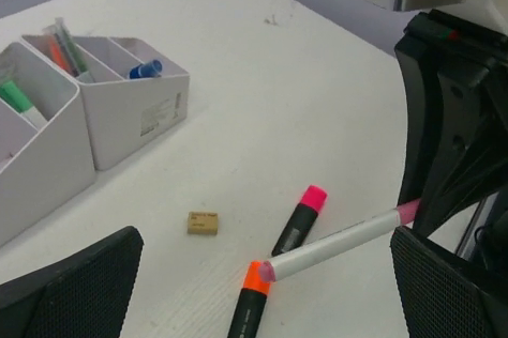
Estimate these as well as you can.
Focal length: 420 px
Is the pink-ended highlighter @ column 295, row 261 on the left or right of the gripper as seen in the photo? Right.
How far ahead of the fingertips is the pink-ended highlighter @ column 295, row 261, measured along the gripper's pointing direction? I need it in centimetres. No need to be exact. 4 cm.
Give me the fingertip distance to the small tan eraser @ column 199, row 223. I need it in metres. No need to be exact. 0.32 m.
